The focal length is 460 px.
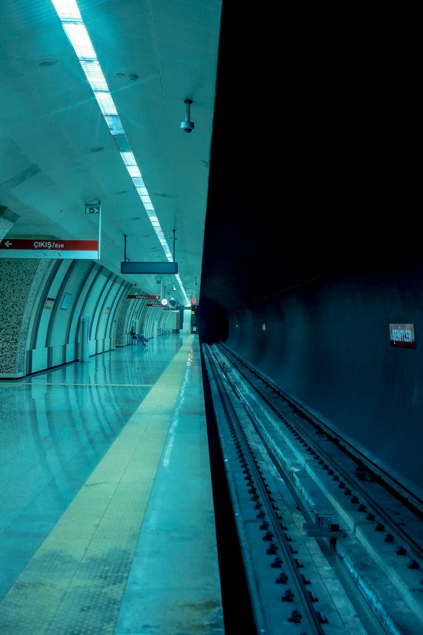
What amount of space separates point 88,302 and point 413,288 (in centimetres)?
1389

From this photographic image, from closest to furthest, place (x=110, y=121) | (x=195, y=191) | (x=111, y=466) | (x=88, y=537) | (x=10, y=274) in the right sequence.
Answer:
(x=88, y=537) < (x=111, y=466) < (x=110, y=121) < (x=195, y=191) < (x=10, y=274)

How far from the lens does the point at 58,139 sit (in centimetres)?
604

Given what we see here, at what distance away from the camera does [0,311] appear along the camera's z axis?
1160 cm

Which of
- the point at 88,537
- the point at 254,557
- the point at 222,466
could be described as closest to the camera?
the point at 88,537

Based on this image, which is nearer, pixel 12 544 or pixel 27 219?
pixel 12 544

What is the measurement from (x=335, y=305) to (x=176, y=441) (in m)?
4.40

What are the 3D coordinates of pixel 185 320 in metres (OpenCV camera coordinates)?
(-3.49, 0.46, 62.66)

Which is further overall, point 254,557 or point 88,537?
point 254,557

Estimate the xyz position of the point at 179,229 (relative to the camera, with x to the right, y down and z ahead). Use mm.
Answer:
(-829, -2288, 11969)

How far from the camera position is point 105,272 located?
17781 mm

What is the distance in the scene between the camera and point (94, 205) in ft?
29.7

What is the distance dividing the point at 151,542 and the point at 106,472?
5.52 feet

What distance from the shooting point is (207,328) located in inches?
1946

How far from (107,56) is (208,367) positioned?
58.3 feet

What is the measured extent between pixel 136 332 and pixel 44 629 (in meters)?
33.0

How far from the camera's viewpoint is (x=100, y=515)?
3.57 m

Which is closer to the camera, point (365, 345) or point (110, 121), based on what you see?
point (110, 121)

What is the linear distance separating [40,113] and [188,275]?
59.6 feet

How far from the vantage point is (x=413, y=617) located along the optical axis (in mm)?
3090

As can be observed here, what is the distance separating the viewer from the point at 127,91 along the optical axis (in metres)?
5.02

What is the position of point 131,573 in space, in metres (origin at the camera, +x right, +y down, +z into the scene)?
(-0.47, 1.49, 2.69)

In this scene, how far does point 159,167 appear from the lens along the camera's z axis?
7.42m
